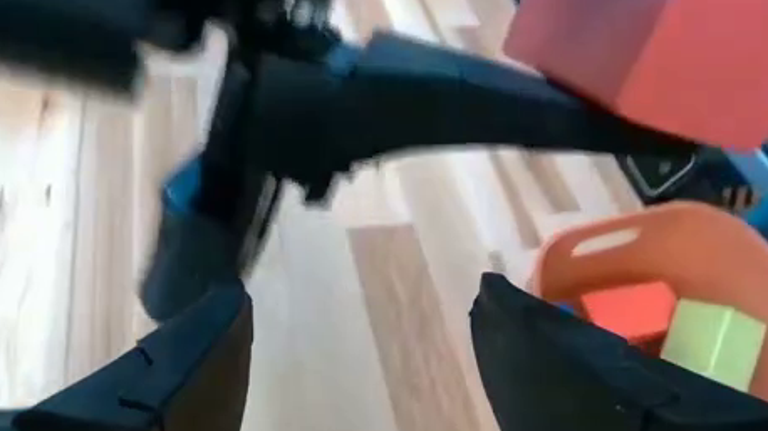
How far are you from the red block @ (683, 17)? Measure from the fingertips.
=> 7.4 centimetres.
